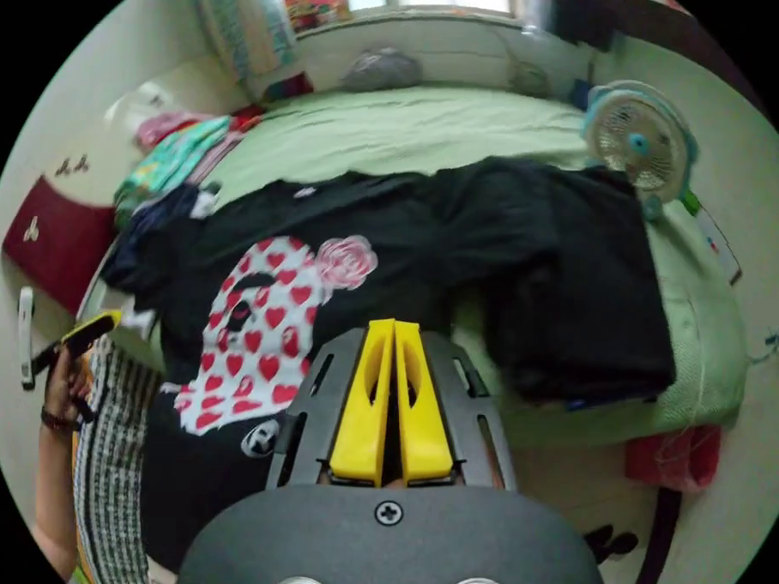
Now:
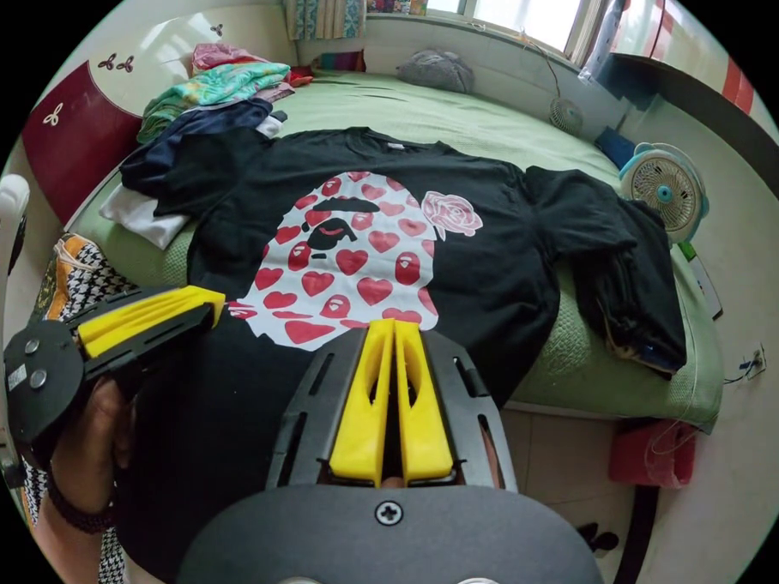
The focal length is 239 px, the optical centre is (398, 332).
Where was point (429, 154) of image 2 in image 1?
[335, 191]
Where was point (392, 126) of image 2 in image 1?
[311, 165]
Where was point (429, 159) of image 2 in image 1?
[333, 199]
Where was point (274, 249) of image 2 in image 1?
[207, 335]
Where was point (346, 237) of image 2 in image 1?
[249, 318]
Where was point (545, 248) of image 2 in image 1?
[434, 284]
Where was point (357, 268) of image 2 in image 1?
[256, 349]
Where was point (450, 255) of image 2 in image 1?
[334, 316]
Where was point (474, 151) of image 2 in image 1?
[389, 166]
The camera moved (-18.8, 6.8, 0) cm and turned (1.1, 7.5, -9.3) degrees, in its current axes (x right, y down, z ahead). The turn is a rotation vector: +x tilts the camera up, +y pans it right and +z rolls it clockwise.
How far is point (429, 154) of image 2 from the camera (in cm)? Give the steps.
In image 1: (335, 191)
Lens distortion: too large to triangulate
Depth by eye ~ 40.2 cm
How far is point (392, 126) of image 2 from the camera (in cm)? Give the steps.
In image 1: (311, 165)
Lens distortion: too large to triangulate
Depth by eye ~ 45.6 cm
